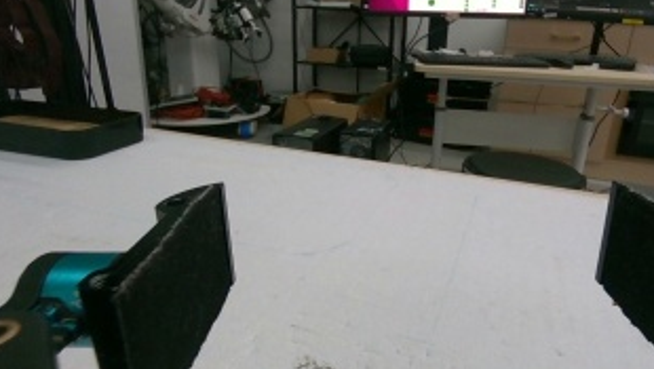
Input: Does the surface at (526, 89) lie beyond 1 m of the camera? (yes/no)
Output: yes
Input: Tell me if the surface at (444, 195) is farther away than the surface at (614, 98). (yes/no)
Output: no
Input: Depth reading at the surface at (376, 294)? Use a full sentence.
Output: The distance from the camera to the surface at (376, 294) is 0.25 m.
